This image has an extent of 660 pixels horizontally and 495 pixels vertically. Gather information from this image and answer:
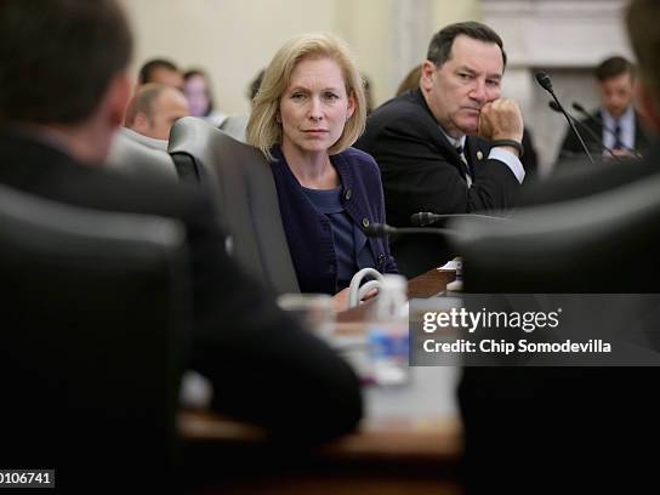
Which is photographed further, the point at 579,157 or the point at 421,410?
the point at 579,157

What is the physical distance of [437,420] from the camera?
323 centimetres

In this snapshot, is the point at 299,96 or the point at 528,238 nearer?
the point at 528,238

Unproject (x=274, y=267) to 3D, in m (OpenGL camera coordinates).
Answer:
(-0.14, -0.05, -6.59)

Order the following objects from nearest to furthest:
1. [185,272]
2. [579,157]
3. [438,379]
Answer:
[185,272] → [438,379] → [579,157]

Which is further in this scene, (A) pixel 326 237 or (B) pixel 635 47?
(A) pixel 326 237

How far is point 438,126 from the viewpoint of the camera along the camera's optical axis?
891cm

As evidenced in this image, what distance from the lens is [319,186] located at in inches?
284

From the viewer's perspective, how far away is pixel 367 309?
16.5 ft

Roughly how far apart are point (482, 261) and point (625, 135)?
10.9 meters

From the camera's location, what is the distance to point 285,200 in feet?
22.7

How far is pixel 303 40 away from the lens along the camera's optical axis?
23.5 feet

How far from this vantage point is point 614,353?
3043 millimetres

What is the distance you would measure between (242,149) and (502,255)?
12.4 feet

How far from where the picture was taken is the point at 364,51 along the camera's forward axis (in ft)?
53.1

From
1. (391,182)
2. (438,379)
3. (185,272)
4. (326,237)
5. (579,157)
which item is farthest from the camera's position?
(579,157)

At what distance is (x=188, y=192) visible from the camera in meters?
3.04

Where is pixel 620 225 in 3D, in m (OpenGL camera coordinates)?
(0.33, 0.03, -2.84)

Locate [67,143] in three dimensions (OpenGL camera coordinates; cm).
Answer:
(-32, 13, -307)

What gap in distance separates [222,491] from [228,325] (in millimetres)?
262

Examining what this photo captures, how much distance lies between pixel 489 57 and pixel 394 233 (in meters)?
3.90

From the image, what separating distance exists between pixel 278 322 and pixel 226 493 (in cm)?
24

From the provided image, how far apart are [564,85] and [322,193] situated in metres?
9.55
